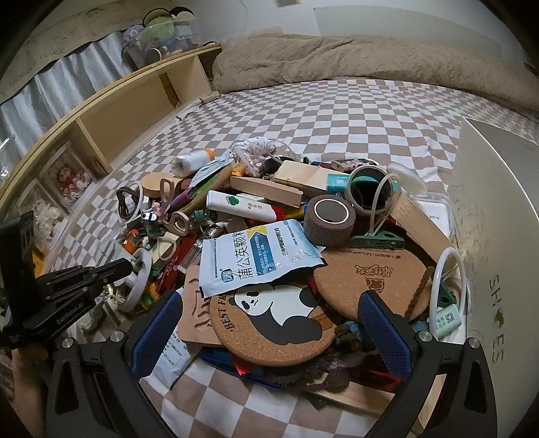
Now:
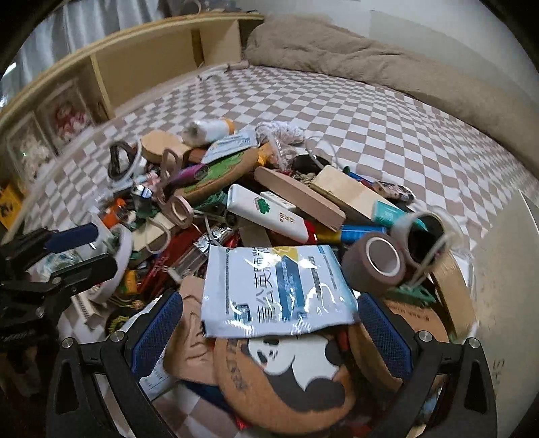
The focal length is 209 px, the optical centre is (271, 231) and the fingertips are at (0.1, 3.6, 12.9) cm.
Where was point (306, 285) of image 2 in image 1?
[274, 248]
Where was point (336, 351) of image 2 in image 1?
[310, 296]
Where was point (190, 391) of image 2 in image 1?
[208, 365]
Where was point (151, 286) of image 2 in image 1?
[165, 285]
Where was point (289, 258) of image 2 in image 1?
[260, 233]
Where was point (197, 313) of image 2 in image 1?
[200, 290]
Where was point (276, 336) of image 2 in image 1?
[253, 287]
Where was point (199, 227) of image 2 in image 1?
[196, 232]
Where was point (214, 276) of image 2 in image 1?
[207, 258]
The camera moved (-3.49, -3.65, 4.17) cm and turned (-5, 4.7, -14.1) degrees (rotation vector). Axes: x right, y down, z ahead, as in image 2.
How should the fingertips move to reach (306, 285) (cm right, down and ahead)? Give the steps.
Same point in image 1: (274, 248)
Lens distortion: small
Without the rotation = (274, 248) rotated by (5, -4.7, 14.1) degrees = (255, 228)
Shift in y = 228 - 285 = -57 px
Pixels from centre = 228 - 231 = -3 px
Depth = (focal length × move down - pixels from centre × move ahead) / shift = (209 × (-3.65) - (-3) × 4.17) / (-57) = (-762.85 - (-12.51)) / (-57) = -750.34 / (-57) = 13.2 cm
Right of the camera = (x - centre x) × depth / focal length = (306 - 271) × 13.2 / 209 = 2.2 cm
Down from the camera = (y - centre y) × depth / focal length = (285 - 231) × 13.2 / 209 = 3.4 cm
From the fingertips = (right, down, depth) - fingertips = (2.2, 3.4, 13.2) - (0.1, 3.6, 12.9) = (2.1, -0.2, 0.3) cm
Between the fingers? maybe
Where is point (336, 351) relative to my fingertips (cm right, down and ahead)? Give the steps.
Same point in image 1: (310, 296)
Lens distortion: too large to triangulate
Depth by eye ≈ 11.1 cm
Right of the camera ≈ 4.1 cm
Down from the camera ≈ 7.5 cm
From the fingertips = (right, down, depth) - fingertips = (4.1, 7.5, 11.1) - (0.1, 3.6, 12.9) = (4.0, 3.9, -1.8) cm
Between the fingers? no
